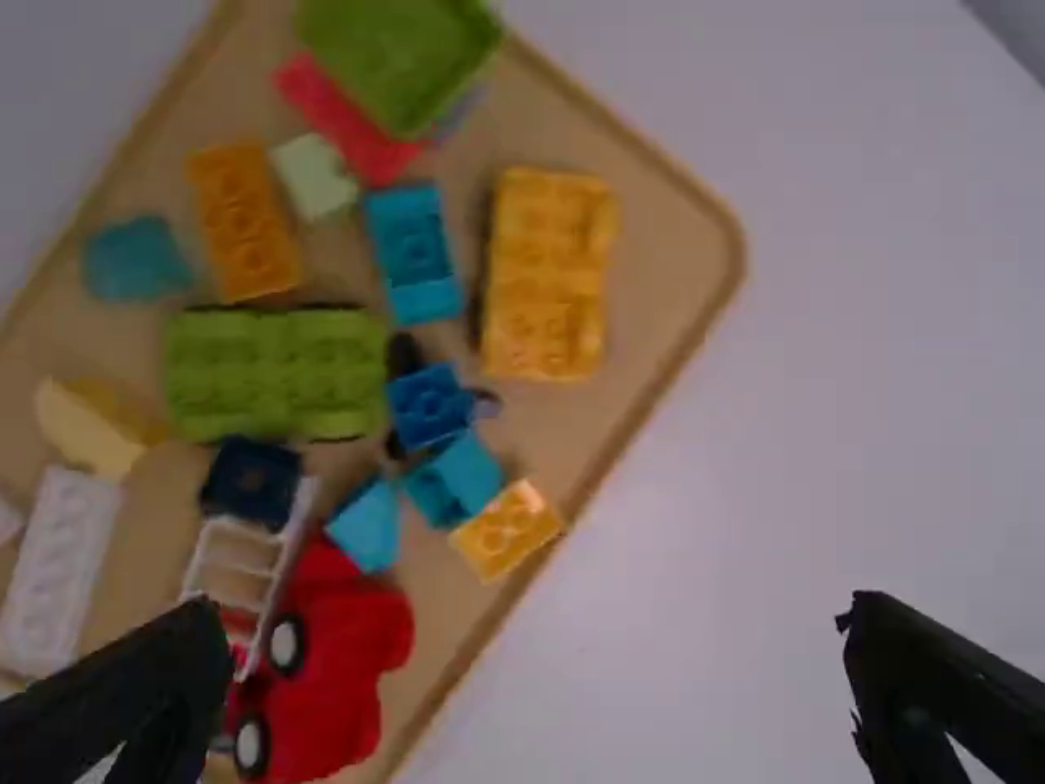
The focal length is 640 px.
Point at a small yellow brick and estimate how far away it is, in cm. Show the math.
Position in the image: (508, 526)
Edges: (469, 564), (547, 499)
Apparent size = √((547 - 469)² + (564 - 499)²) = 102 px
Real size ≈ 4.8 cm
Depth = focal length · real size / apparent size = 640 · 4.8 / 102 = 30.1 cm
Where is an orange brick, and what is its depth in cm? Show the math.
Position in the image: (247, 222)
Edges: (225, 145), (265, 294)
Apparent size = √((265 - 225)² + (294 - 145)²) = 154 px
Real size ≈ 6.5 cm
Depth = focal length · real size / apparent size = 640 · 6.5 / 154 = 27.0 cm
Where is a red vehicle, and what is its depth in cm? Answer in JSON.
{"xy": [335, 660], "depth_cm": 27.3}
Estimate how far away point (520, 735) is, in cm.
34.3
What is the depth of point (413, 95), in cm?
26.7
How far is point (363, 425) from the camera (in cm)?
28.7
